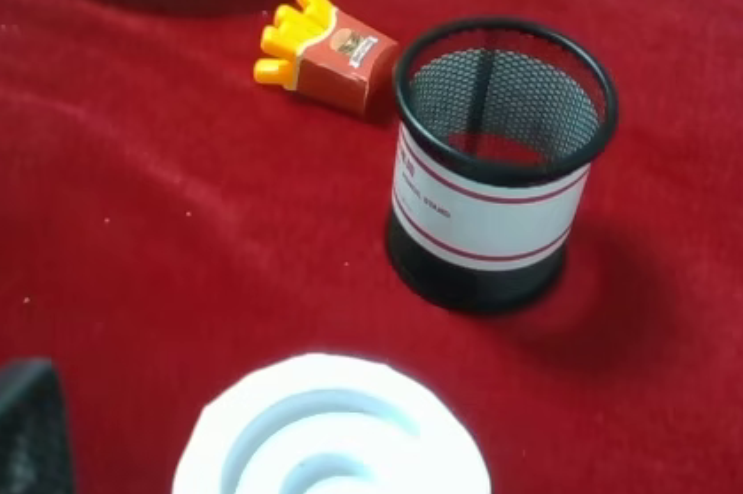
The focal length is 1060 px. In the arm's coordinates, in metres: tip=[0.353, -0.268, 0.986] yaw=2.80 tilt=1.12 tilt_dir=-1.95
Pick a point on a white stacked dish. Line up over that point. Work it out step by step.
White stacked dish: at (332, 477)
Spot straight below the gripper: below the image
Offset right in the image ≈ -0.024 m
Offset up in the image ≈ 0.110 m
Image right, in the arm's axes = (cos(yaw), sin(yaw)) = (cos(2.80), sin(2.80)) = (-0.942, 0.335)
Image up, in the arm's axes = (-sin(yaw), cos(yaw)) = (-0.335, -0.942)
Move = offset right × image right + offset up × image up = -0.024 × (-0.942, 0.335) + 0.110 × (-0.335, -0.942) = (-0.014, -0.112) m
Goal = tip + move = (0.353, -0.268) + (-0.014, -0.112) = (0.339, -0.380) m
Length of the move = √((-0.014)² + (-0.112)²) = 0.113 m
Lined up already (within 0.02 m)? 0.113 ≥ 0.02, so no
